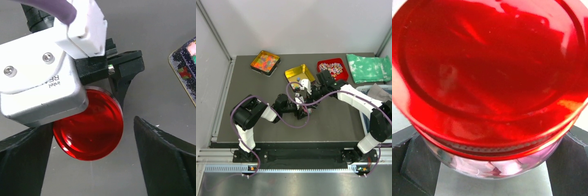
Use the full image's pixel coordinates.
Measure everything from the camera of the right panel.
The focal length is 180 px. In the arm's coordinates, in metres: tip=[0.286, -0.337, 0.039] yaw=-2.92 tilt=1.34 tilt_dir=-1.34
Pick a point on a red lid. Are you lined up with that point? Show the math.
Red lid: pixel (494, 60)
Going straight down, the gripper lands at: (492, 112)
Offset right in the picture ≈ 0.007 m
Offset up in the picture ≈ -0.019 m (as if seen from straight overhead; perspective puts the point's pixel above the landing spot)
Picture right, in the arm's axes = (cos(yaw), sin(yaw)) = (cos(-2.92), sin(-2.92)) = (-0.976, -0.220)
Picture up, in the arm's axes = (-sin(yaw), cos(yaw)) = (0.220, -0.976)
Move = offset right × picture right + offset up × picture up = 0.007 × (-0.976, -0.220) + (-0.019) × (0.220, -0.976) = (-0.011, 0.017) m
Goal = tip + move = (0.286, -0.337) + (-0.011, 0.017) = (0.275, -0.320) m
Distance to move = √((-0.011)² + 0.017²) = 0.02025 m
Lined up (within 0.02 m)? 0.02025 ≥ 0.02, so no
